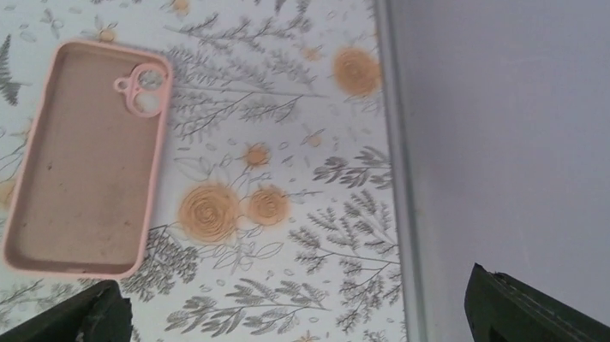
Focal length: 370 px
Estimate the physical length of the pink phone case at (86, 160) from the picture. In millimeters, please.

156 mm

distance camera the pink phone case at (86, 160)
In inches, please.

9.3 in

